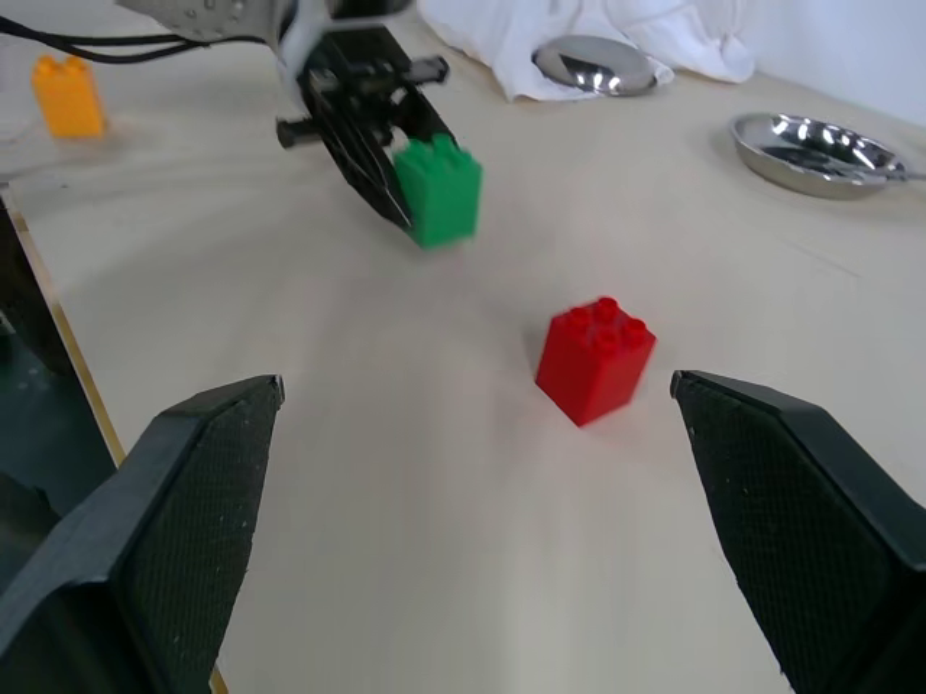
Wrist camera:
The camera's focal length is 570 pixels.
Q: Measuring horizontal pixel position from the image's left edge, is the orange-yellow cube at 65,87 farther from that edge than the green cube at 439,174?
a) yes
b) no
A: b) no
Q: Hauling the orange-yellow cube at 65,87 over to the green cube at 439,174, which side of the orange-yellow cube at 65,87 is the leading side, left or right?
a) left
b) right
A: b) right
